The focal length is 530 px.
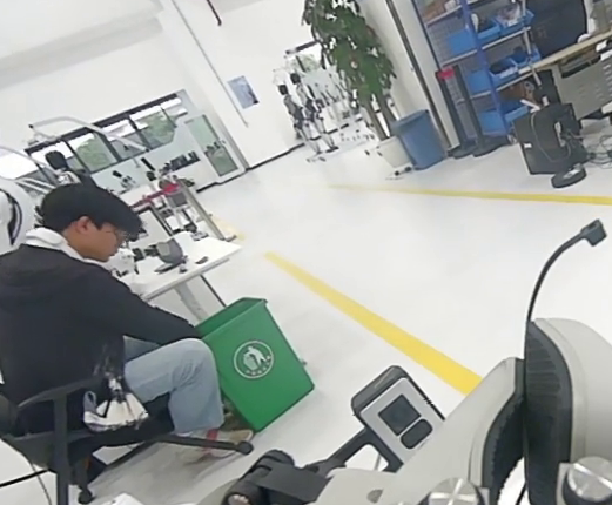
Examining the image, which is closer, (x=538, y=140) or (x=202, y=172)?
(x=538, y=140)

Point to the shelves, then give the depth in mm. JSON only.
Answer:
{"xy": [479, 6], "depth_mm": 4817}

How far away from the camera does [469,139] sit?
17.117 feet

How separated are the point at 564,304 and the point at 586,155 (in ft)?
6.492

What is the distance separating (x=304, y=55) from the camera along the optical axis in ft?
23.575

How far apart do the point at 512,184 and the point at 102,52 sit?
16.690 feet

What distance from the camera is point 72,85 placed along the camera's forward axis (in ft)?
23.970

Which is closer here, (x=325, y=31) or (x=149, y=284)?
(x=149, y=284)

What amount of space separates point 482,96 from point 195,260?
3.312 metres

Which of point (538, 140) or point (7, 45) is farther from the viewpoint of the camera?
point (7, 45)

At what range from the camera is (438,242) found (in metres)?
3.444

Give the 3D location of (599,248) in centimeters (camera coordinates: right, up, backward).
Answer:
(135.4, 5.9, -226.6)

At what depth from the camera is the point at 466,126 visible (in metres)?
5.188

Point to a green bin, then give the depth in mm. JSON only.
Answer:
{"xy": [262, 358], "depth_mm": 2398}

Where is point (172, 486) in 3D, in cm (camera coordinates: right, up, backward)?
(-51.3, -95.9, -235.8)

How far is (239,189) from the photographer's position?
7211 millimetres

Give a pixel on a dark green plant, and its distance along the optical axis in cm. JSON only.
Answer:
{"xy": [349, 55], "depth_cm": 563.5}

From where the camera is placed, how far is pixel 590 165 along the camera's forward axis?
3.428 metres

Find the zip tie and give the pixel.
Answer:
[536, 297]

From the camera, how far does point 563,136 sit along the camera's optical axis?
11.422 feet

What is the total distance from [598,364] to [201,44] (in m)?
7.746
